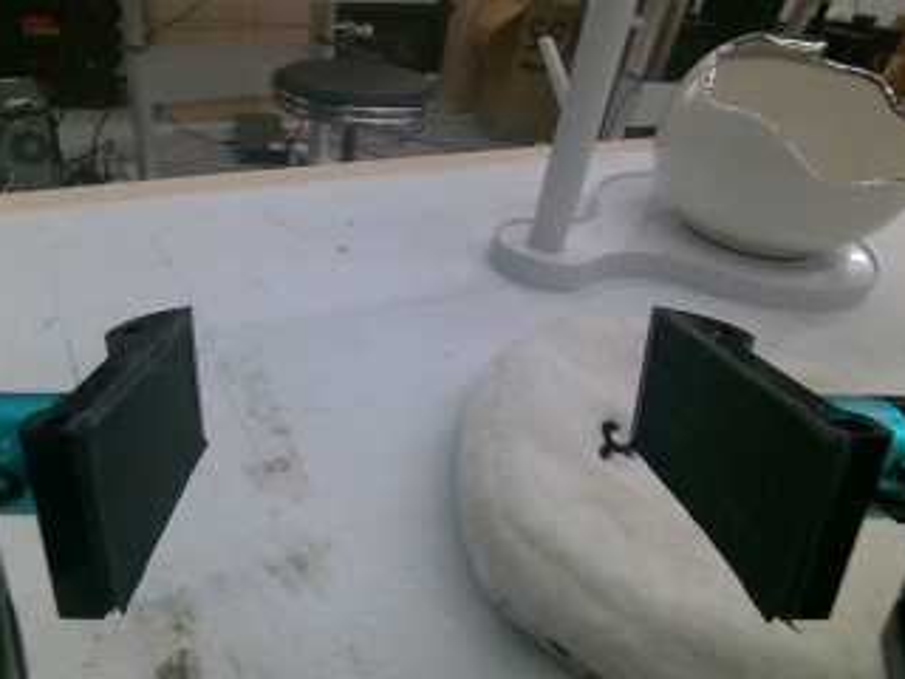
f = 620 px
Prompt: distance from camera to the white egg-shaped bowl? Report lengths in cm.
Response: 29.6

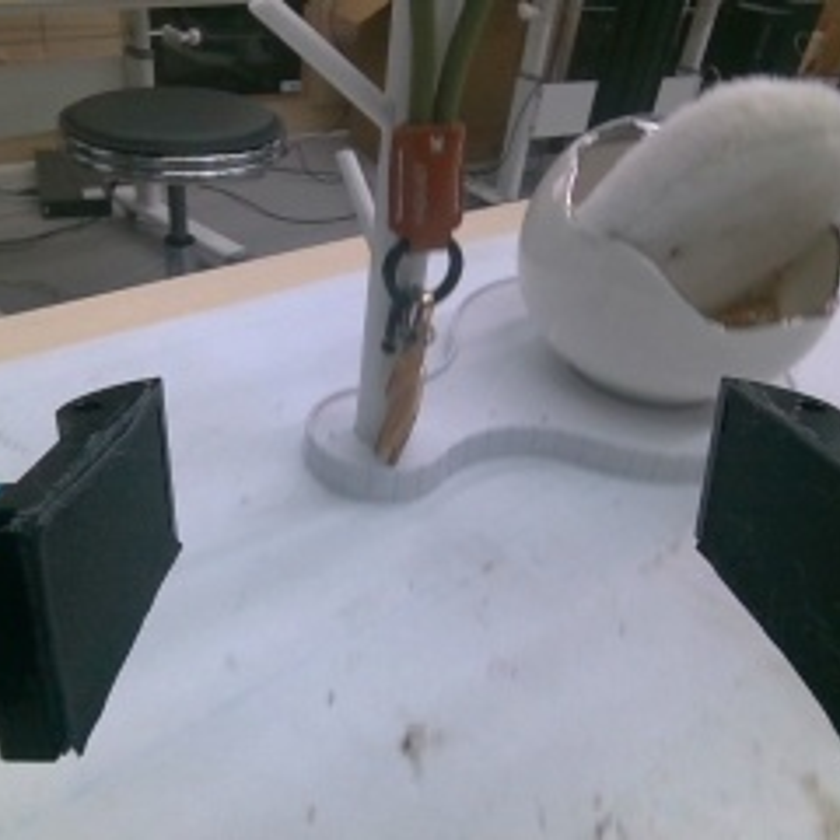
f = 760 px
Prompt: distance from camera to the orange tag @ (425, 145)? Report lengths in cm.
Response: 22.9

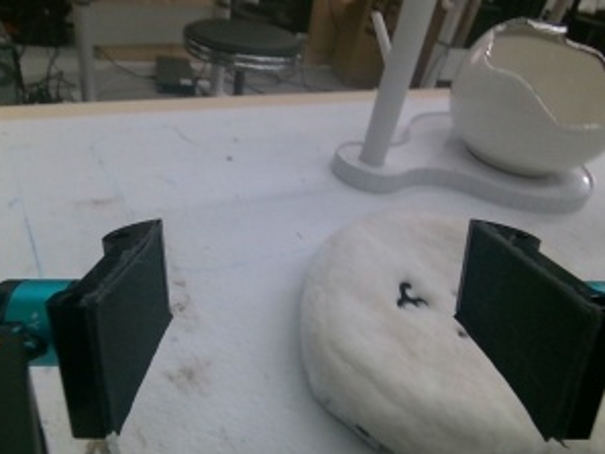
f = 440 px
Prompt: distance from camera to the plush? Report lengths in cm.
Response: 16.3

